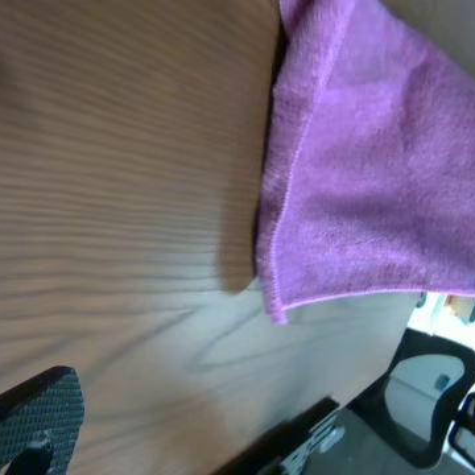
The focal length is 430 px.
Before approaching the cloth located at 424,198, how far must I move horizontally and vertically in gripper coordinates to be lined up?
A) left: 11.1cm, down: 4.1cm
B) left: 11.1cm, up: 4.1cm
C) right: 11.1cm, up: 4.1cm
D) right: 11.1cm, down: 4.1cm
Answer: D
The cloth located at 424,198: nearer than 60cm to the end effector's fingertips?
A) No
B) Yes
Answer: B
